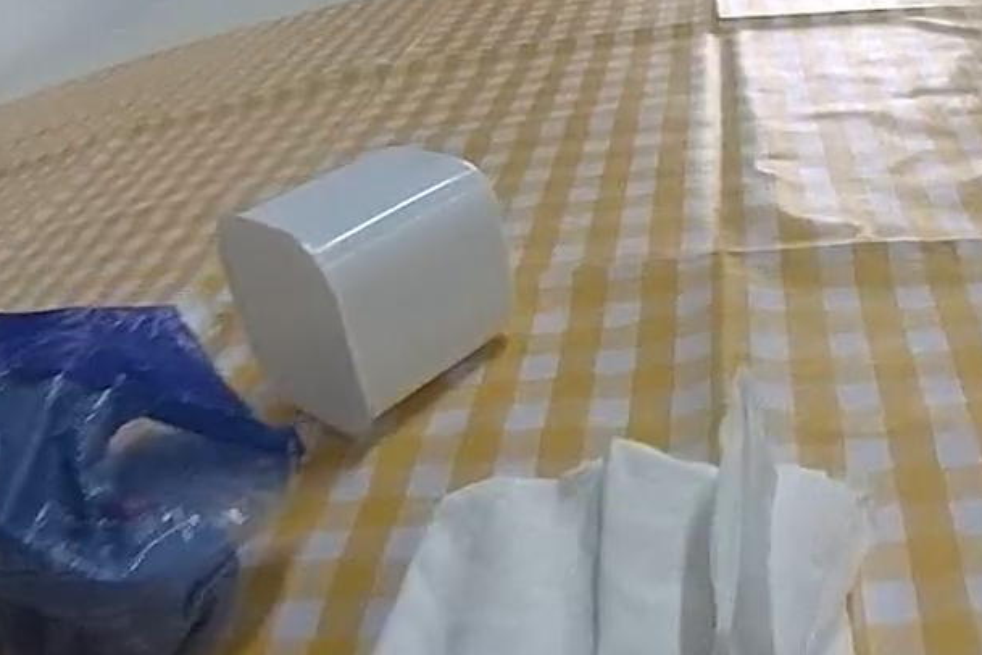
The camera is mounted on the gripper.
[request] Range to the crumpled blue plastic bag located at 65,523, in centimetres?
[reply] 17.1 centimetres
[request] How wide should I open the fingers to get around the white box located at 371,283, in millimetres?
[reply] 79 millimetres
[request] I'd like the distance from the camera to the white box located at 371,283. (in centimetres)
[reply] 23.8 centimetres
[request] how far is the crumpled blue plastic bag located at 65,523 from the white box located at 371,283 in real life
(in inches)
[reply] 3.9 inches
